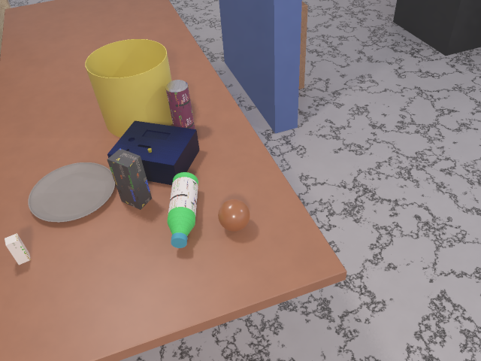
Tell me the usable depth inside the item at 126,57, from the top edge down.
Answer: Around 170mm.
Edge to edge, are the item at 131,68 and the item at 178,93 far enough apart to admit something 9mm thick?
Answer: Yep.
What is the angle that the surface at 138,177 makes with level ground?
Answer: Around 90 degrees.
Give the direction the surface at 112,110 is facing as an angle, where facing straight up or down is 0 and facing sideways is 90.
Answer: Around 89 degrees.
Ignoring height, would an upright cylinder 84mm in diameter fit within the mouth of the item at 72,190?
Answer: Yep.
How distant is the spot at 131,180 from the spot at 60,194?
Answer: Around 211mm.
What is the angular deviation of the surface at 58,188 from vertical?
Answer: Around 90 degrees.
